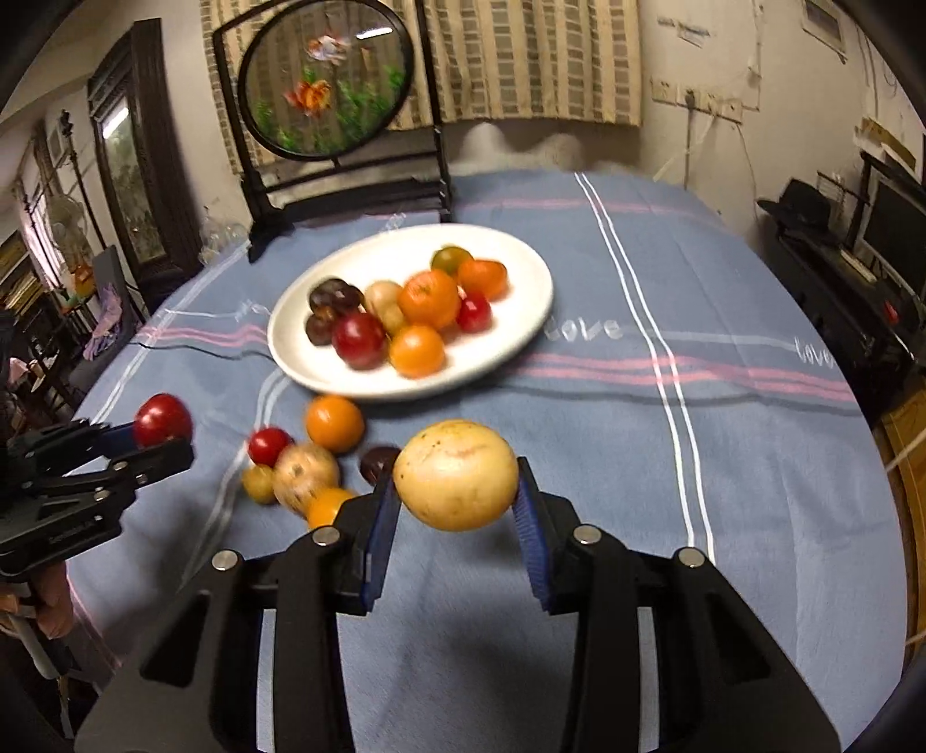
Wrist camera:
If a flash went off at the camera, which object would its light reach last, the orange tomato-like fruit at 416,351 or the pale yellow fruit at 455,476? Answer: the orange tomato-like fruit
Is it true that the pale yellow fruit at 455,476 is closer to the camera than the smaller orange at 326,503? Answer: yes
